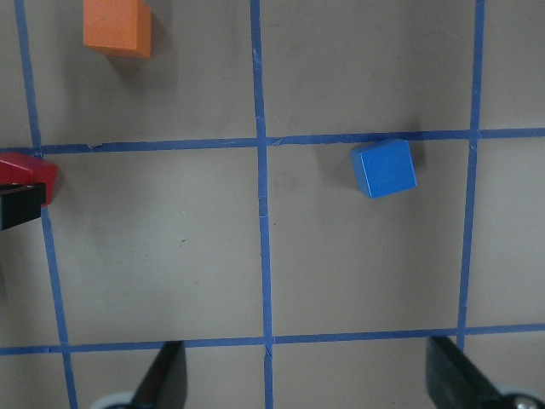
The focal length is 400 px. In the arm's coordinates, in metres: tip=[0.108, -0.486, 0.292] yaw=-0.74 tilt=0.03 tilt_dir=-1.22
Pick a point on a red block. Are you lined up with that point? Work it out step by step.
Red block: at (21, 169)
Going straight down, the gripper lands at: (279, 222)
Gap right in the picture: about -0.254 m
Gap up in the picture: about 0.069 m
Picture right, in the arm's axes = (cos(yaw), sin(yaw)) = (cos(-0.74), sin(-0.74)) = (0.738, -0.674)
Picture up, in the arm's axes = (-sin(yaw), cos(yaw)) = (0.674, 0.738)
Move = gap right * picture right + gap up * picture up = -0.254 * (0.738, -0.674) + 0.069 * (0.674, 0.738) = (-0.141, 0.222) m
Target = tip + move = (0.108, -0.486) + (-0.141, 0.222) = (-0.033, -0.264) m
Length of the move = sqrt((-0.141)^2 + 0.222^2) = 0.263 m
Lined up (within 0.02 m)? 0.263 >= 0.02, so no
